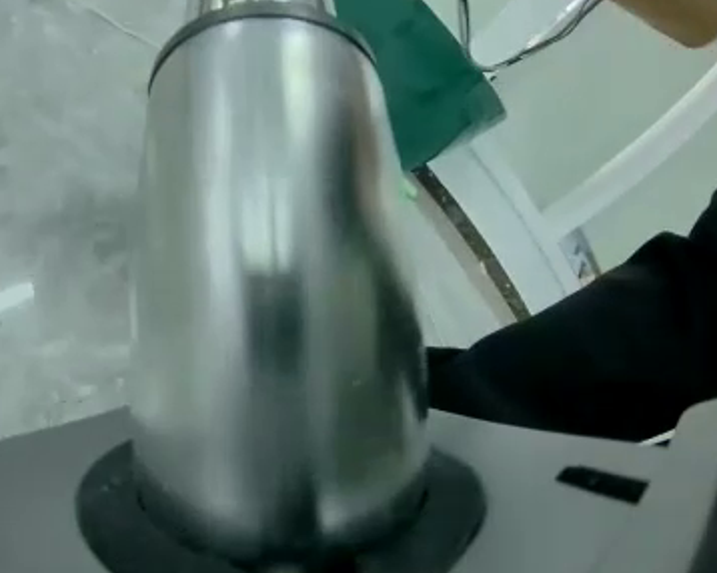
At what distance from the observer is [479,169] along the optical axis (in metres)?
1.639

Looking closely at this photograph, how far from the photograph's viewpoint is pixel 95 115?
294mm

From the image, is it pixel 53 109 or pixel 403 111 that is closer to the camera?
pixel 53 109

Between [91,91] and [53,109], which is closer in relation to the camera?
[53,109]

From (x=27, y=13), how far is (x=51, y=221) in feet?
1.740

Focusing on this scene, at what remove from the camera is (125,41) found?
395 millimetres

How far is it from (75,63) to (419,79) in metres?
1.035

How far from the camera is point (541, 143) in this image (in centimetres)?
154.7

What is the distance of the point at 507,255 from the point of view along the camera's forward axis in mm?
1816

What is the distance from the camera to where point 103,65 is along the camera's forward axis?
0.330m

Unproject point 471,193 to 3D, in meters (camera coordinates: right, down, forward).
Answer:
(0.660, -0.509, 1.700)

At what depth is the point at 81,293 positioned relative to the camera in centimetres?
22.5

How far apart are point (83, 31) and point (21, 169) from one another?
0.436 m

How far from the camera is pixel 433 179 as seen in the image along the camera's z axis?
66.76 inches

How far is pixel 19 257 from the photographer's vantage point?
0.580ft

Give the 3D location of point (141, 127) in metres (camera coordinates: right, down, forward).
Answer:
(-0.341, -0.255, 0.360)

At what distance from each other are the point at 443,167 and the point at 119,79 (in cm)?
162.5

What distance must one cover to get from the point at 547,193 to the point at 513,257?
0.415 meters

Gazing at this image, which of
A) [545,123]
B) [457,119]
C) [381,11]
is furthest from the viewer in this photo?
[545,123]

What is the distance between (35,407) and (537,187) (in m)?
2.080

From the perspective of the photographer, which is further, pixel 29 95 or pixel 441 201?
pixel 441 201

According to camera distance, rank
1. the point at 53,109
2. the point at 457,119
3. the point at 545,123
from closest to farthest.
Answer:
the point at 53,109 → the point at 457,119 → the point at 545,123

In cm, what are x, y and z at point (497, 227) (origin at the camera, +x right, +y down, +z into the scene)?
(81.9, -32.1, 175.6)
